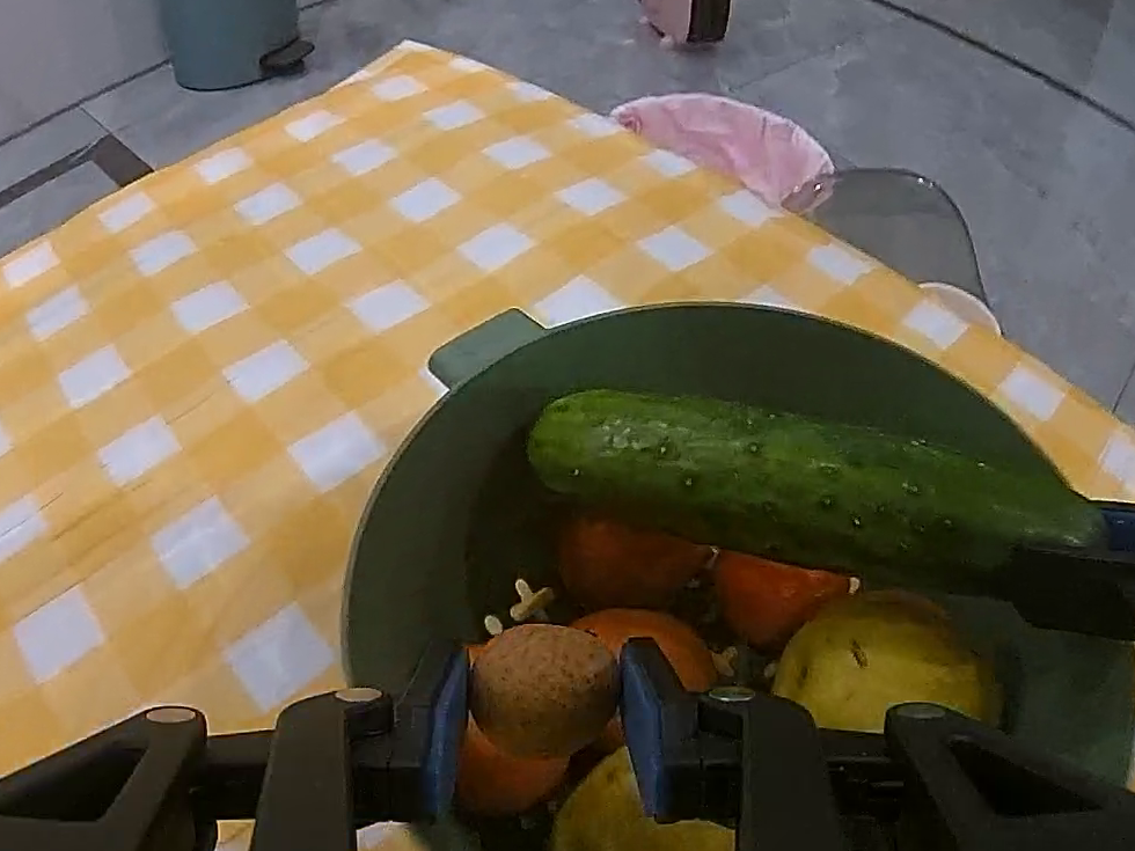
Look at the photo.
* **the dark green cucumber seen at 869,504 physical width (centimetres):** 3.6
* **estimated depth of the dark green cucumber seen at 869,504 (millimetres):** 194
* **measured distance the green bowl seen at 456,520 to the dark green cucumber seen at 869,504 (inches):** 4.2
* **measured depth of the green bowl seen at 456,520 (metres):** 0.233
